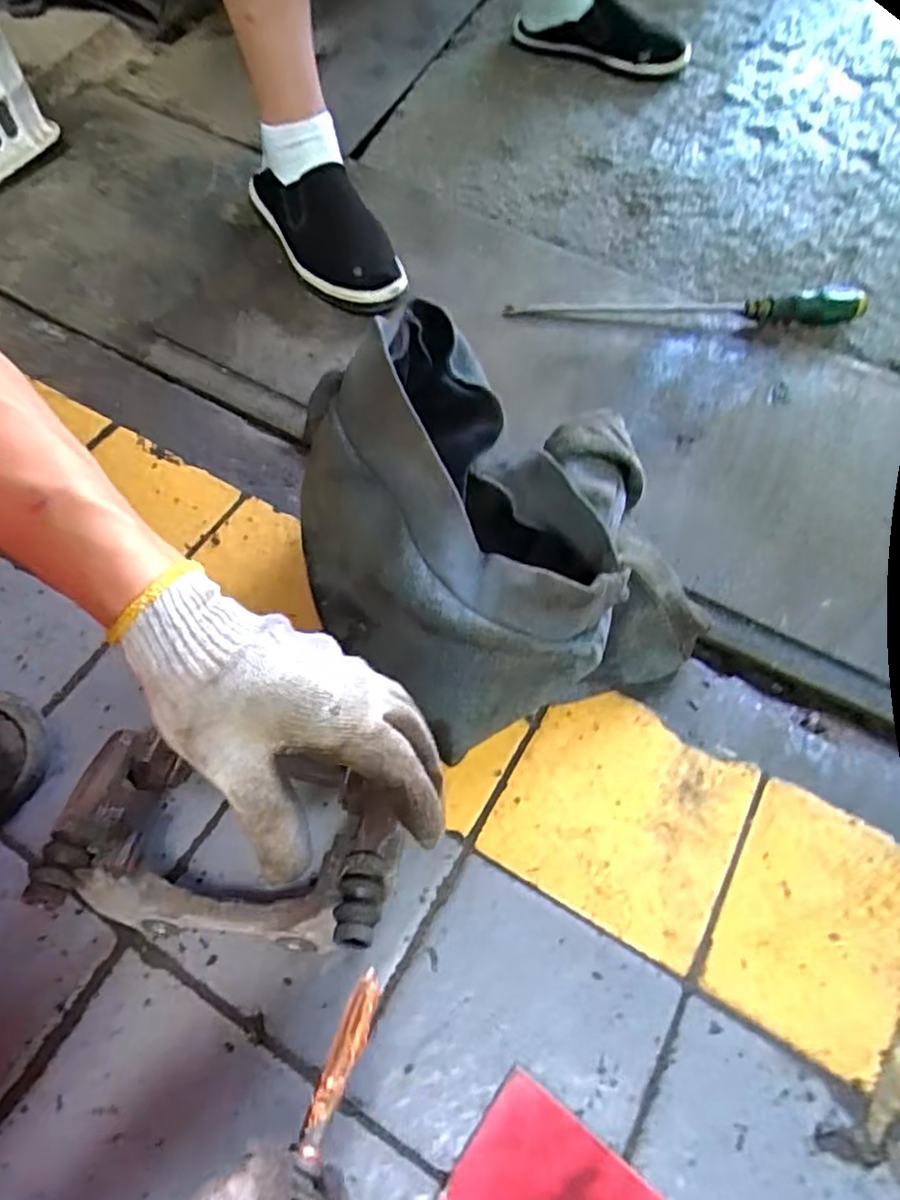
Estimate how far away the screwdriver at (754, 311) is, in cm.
70.5
